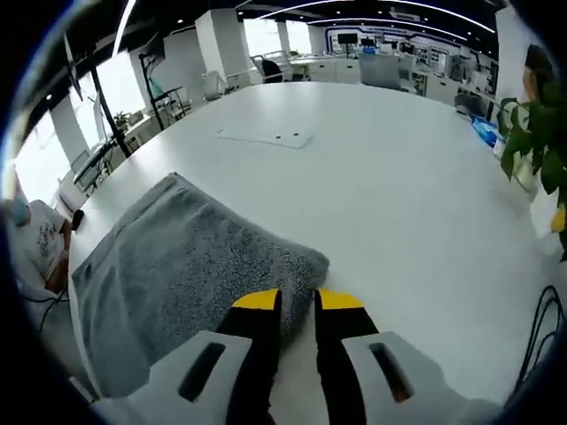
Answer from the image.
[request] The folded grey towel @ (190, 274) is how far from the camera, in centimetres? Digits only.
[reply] 16.9
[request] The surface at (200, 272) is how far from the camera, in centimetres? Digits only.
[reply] 17.0
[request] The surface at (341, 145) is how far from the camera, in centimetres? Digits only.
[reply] 29.3
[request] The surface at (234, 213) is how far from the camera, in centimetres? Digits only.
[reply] 21.8
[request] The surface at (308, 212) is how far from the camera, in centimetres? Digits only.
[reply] 20.6
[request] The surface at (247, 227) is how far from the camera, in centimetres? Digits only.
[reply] 19.7
